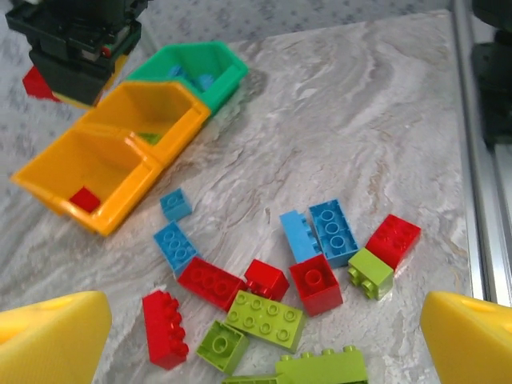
You point straight at the lime green plate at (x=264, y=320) after moving 0.1 cm right and 14.1 cm down.
Counting only the direction the gripper points, the lime green plate is ahead of the jaw tips by 12.5 cm.
The straight-line distance between the gripper tips and the red brick is 44.0 cm.
